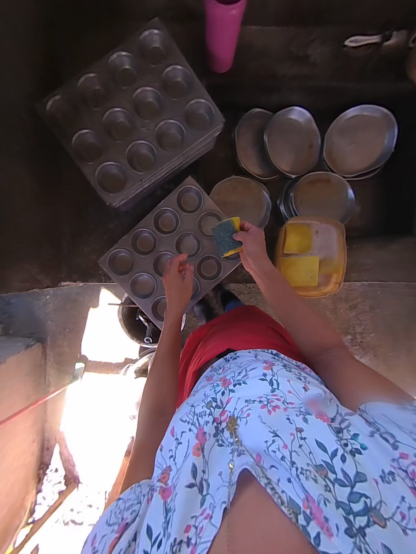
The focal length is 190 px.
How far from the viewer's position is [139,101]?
1.459ft

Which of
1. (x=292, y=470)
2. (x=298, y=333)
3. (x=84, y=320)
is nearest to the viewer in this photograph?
(x=292, y=470)

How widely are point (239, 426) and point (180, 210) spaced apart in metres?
0.469

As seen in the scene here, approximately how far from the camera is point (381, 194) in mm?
653

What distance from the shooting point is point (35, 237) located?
449 millimetres

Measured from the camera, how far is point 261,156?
2.065ft

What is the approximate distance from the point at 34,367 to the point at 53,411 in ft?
1.401

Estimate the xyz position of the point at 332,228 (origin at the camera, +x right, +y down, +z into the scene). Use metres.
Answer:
(0.329, -0.129, 0.513)

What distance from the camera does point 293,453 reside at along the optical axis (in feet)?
0.521

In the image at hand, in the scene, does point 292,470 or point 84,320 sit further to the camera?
point 84,320

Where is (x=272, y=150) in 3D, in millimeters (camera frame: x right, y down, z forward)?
(209, -409, 627)

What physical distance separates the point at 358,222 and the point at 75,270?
3.247 ft

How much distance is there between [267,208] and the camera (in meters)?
0.631

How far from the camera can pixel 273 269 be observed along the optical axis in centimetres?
37.7

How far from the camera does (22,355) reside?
1.164 meters

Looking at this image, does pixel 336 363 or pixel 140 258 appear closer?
pixel 336 363

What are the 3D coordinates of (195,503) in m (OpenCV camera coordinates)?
(-0.011, 0.199, 0.170)

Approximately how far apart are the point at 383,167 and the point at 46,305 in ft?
6.302

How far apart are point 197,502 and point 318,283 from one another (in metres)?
0.509

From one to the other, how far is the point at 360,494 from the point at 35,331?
1841 millimetres

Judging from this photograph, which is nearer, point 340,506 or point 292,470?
point 340,506

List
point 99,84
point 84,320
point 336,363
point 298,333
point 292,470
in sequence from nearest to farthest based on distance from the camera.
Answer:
1. point 292,470
2. point 336,363
3. point 298,333
4. point 99,84
5. point 84,320

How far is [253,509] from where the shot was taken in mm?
154
